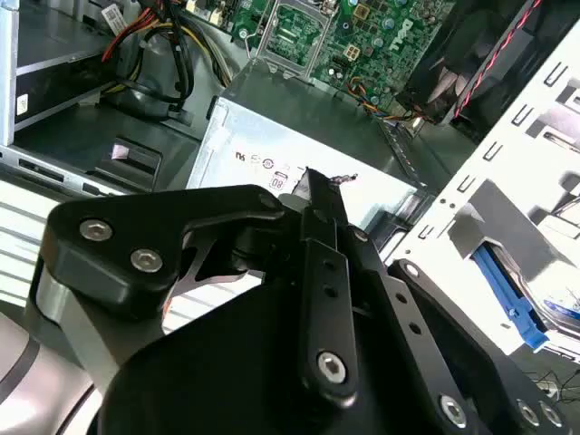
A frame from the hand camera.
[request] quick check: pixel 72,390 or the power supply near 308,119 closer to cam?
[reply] It looks like the power supply near 308,119 is nearer.
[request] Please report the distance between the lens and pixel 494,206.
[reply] Around 14.1 in.
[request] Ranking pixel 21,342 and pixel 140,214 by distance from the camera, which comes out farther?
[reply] Looks like pixel 21,342.
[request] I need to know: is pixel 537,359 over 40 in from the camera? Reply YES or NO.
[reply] YES
